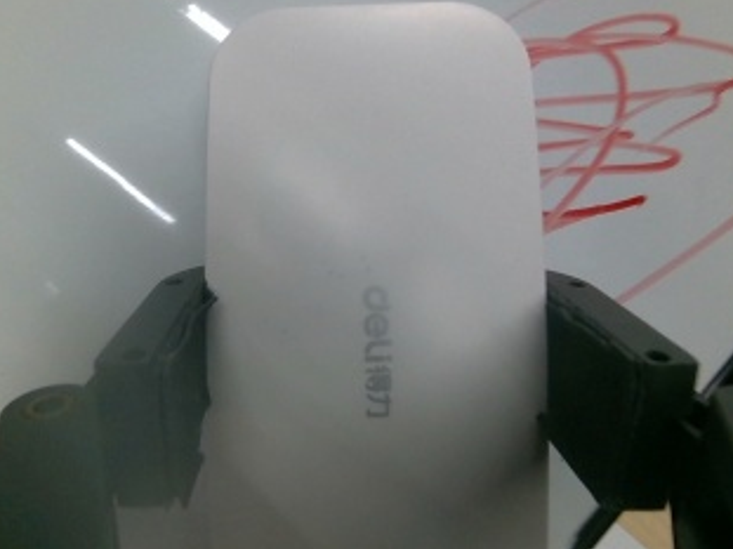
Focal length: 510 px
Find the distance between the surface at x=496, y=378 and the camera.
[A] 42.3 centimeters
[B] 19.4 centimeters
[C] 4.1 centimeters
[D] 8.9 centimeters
[D]
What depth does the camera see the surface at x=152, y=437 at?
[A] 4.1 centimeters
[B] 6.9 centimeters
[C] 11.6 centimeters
[B]
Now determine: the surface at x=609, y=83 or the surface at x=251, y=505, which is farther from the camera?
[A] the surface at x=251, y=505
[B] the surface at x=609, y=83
[B]
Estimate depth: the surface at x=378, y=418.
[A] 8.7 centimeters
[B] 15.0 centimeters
[A]
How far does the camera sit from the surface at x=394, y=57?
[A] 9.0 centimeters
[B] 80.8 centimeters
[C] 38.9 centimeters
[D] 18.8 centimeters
[A]
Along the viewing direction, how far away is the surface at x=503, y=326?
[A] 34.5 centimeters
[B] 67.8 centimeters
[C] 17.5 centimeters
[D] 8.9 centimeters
[D]
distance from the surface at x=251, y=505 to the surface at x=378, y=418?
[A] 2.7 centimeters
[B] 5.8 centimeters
[A]
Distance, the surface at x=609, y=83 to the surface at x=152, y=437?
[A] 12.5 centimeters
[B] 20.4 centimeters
[A]
